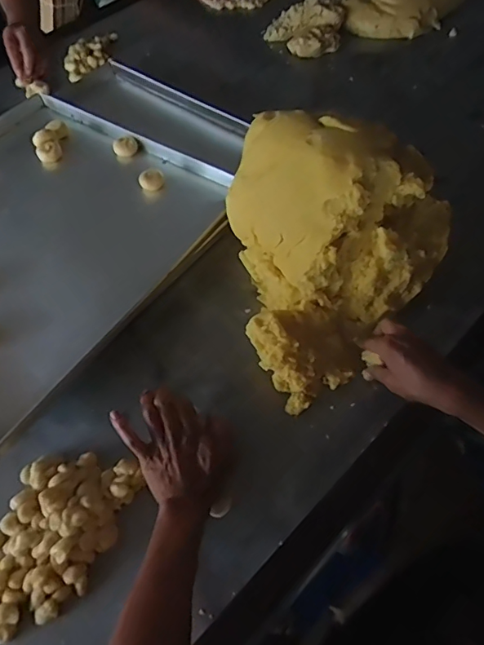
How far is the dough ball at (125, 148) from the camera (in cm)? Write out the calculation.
Endpoints: (112, 147), (139, 147)
Physical size ≈ 4.9 cm
Size in the image = 139 − 112 = 27 px
Focal length ≈ 480 px
Depth = focal length × physical size / size in the image = 480 × 4.9 / 27 = 87.1 cm
